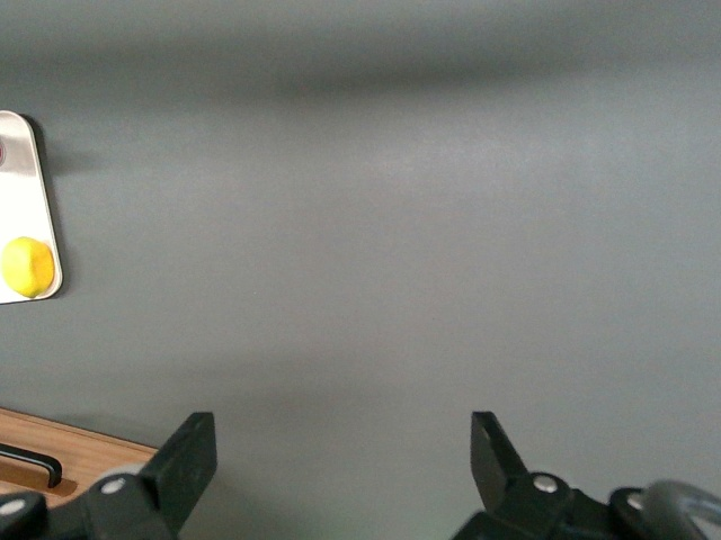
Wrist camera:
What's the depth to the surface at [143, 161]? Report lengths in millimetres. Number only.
596
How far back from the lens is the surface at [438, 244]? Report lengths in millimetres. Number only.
610
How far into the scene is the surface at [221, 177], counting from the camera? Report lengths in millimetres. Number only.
597
